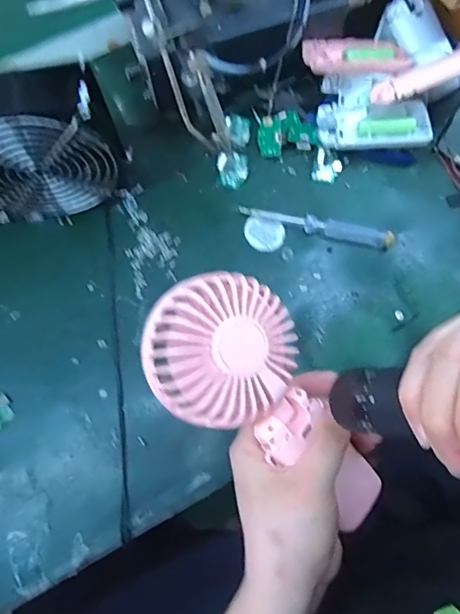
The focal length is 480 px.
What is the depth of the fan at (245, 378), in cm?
29.1
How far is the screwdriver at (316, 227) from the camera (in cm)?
41.8
